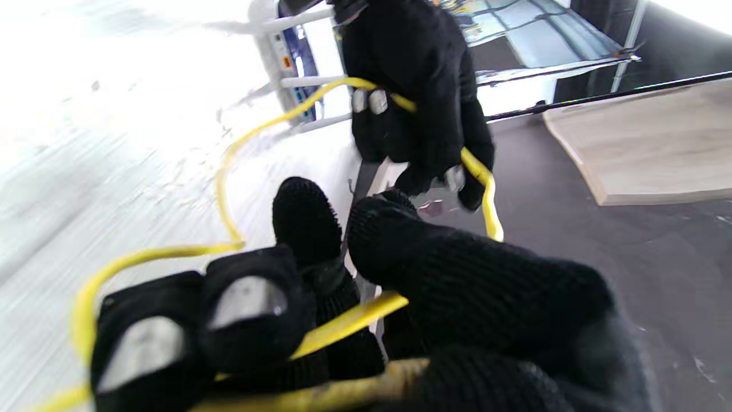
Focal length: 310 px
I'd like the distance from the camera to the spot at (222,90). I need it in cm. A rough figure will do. 35
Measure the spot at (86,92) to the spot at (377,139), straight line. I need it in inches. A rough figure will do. 8
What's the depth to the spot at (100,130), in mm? 213
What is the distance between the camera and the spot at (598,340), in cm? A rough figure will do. 5
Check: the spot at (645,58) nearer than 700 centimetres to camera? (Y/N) Y
